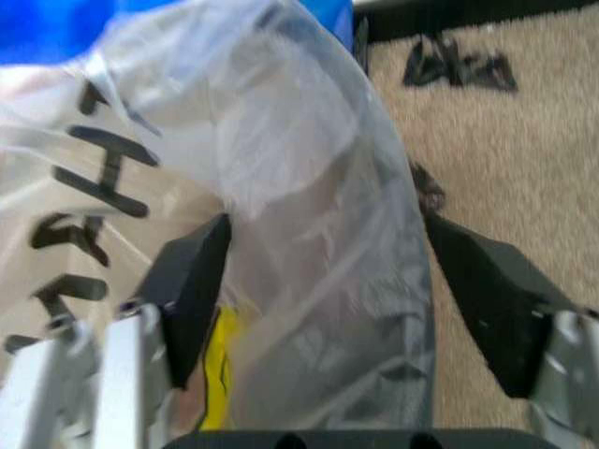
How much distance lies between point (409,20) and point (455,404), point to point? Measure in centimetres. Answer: 35.9 centimetres.
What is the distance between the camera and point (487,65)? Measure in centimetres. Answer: 37.3 centimetres.
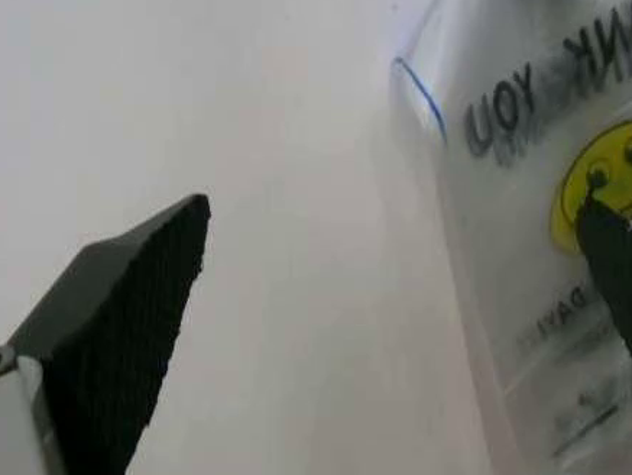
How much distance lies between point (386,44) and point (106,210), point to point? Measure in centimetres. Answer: 25.1 centimetres.
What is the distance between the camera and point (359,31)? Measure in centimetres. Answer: 39.2 centimetres.
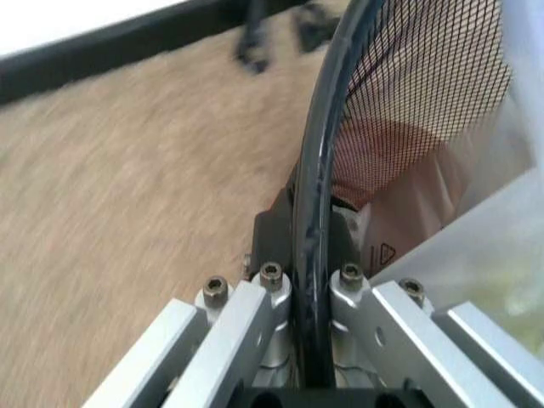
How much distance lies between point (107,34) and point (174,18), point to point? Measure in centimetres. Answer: 7.9 centimetres.
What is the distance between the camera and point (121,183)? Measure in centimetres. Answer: 33.7 centimetres.
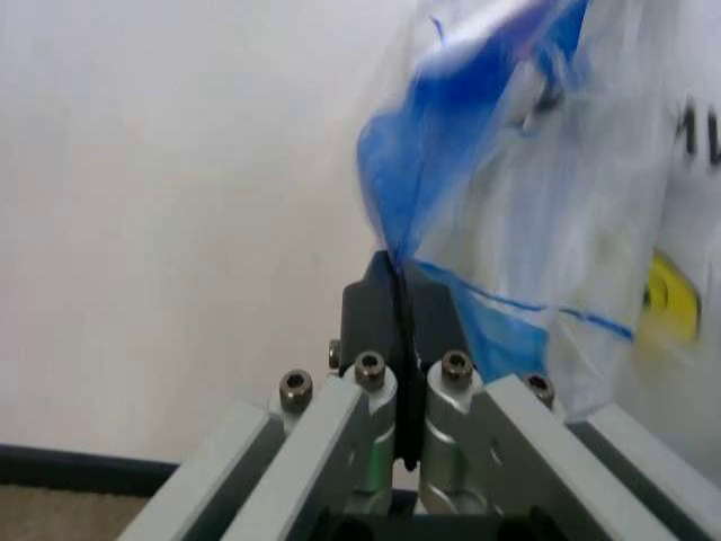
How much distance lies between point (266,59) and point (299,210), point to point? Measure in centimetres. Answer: 11.1 centimetres.
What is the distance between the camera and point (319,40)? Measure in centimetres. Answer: 32.5 centimetres.
